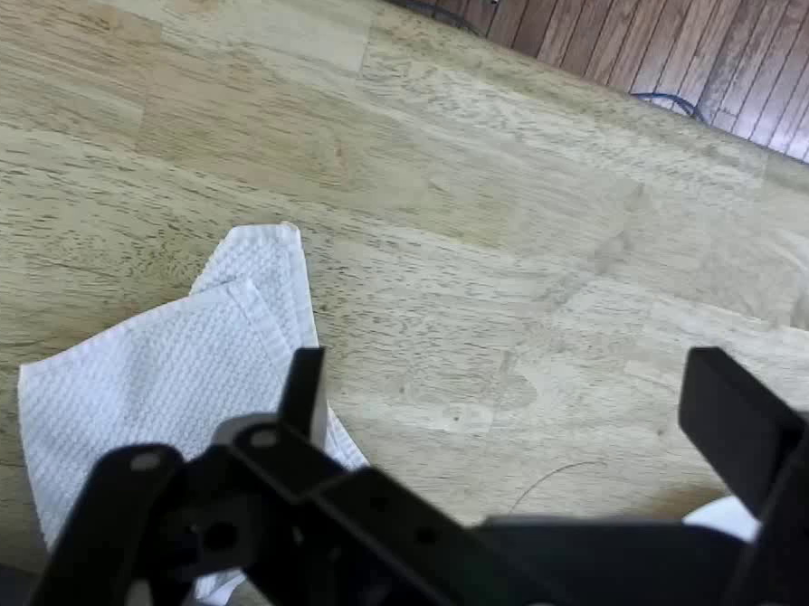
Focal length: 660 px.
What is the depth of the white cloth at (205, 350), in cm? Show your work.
Real span ≈ 17.7 cm
Endpoints: (27, 466), (307, 285)
Span in pixels = sqrt((307 - 27)^2 + (466 - 285)^2) = 333 px
Distance from the camera = focal length * real span / span in pixels = 660 * 17.7 / 333 = 35.1 cm
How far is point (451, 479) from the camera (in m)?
0.455
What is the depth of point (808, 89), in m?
1.535
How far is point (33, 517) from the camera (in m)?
0.388
